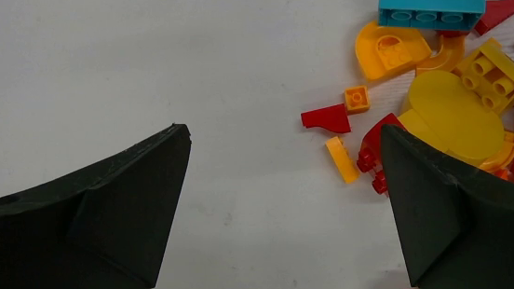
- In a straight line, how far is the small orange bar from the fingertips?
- about 10.6 cm
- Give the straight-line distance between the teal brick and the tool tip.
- about 13.5 cm
